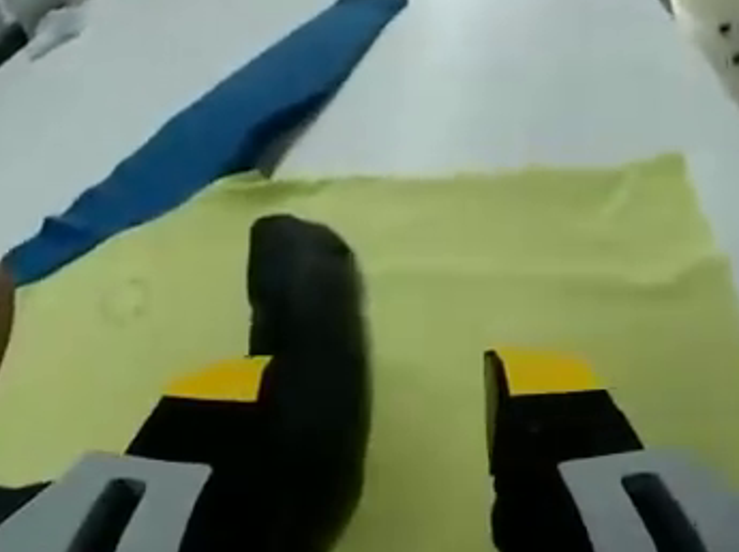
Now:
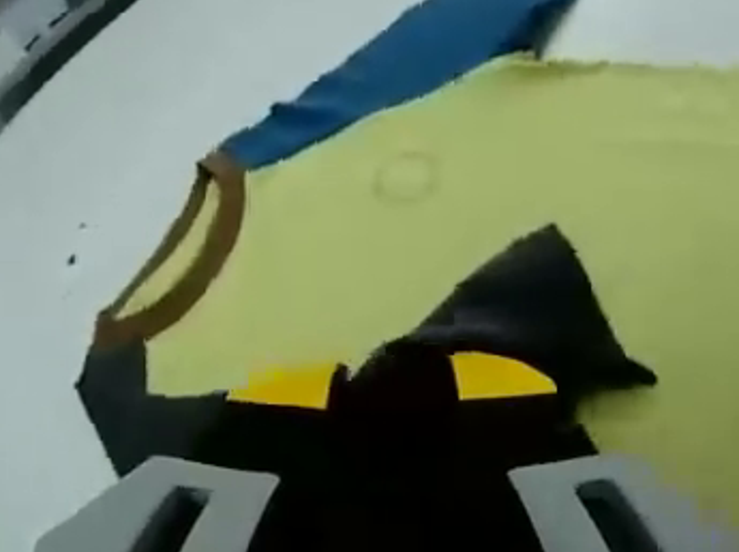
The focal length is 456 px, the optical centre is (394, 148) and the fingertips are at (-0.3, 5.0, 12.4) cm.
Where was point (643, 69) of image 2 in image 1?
[373, 183]
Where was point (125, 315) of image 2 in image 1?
out of view
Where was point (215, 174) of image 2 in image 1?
out of view
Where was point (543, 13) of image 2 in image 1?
[273, 128]
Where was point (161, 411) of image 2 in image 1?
out of view
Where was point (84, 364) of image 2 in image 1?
out of view
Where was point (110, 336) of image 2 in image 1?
out of view
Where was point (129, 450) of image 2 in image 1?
out of view
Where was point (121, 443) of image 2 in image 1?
out of view
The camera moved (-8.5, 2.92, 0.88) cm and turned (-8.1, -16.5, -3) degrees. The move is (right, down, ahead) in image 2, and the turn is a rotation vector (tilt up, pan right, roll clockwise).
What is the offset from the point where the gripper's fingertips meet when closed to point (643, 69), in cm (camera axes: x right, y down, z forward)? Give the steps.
Same point in image 1: (373, 183)
Lens distortion: too large to triangulate
Estimated depth ≈ 23.4 cm
Right of the camera ≈ 14.5 cm
Down from the camera ≈ -4.6 cm
From the fingertips = (right, down, depth) − fingertips = (14.5, -4.6, 23.4) − (-0.3, 5.0, 12.4) = (14.8, -9.6, 11.0) cm
Would the fingertips close on that exact spot? no
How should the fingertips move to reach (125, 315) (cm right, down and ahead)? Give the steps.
Same point in image 1: out of view, so can't triangulate
Estimated depth ≈ 20.9 cm
Right of the camera ≈ -14.9 cm
Down from the camera ≈ 9.3 cm
From the fingertips = (right, down, depth) − fingertips = (-14.9, 9.3, 20.9) − (-0.3, 5.0, 12.4) = (-14.6, 4.3, 8.5) cm
Would the fingertips close on that exact spot? no
